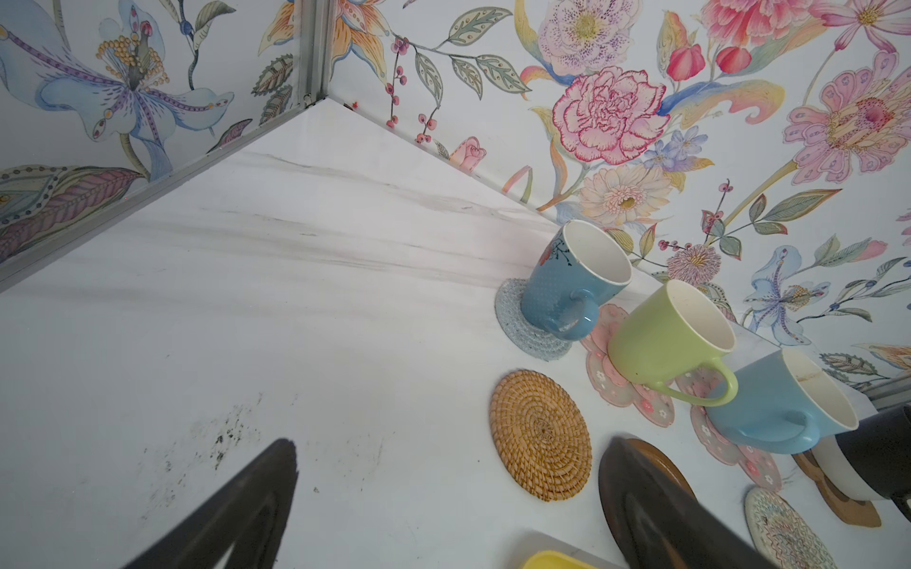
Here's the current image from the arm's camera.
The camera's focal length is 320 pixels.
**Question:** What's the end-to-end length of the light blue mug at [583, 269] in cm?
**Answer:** 11.9cm.

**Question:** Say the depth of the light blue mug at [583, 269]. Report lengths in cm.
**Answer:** 29.3cm.

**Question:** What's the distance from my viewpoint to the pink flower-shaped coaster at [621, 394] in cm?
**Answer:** 37.0cm.

